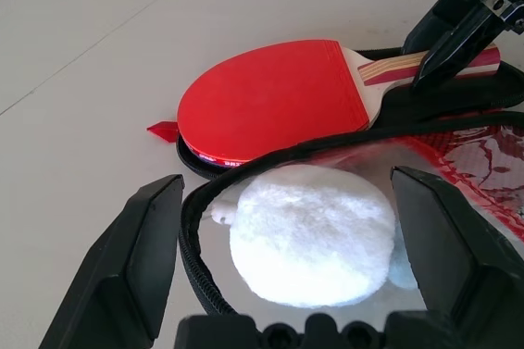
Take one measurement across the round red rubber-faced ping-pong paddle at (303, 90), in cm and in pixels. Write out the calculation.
True size ≈ 20.8 cm
Edges: (178, 126), (423, 56)
Apparent size = sqrt((423 - 178)^2 + (126 - 56)^2) = 255 px
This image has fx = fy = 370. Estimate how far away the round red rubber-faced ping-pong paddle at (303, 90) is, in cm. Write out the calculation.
Depth = focal length * true size / apparent size = 370 * 20.8 / 255 = 30.2 cm
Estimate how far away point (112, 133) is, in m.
0.332
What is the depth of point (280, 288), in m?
0.188
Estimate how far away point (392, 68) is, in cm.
30.2
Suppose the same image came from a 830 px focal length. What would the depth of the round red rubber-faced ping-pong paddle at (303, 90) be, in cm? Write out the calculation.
Depth = focal length * true size / apparent size = 830 * 20.8 / 255 = 67.7 cm
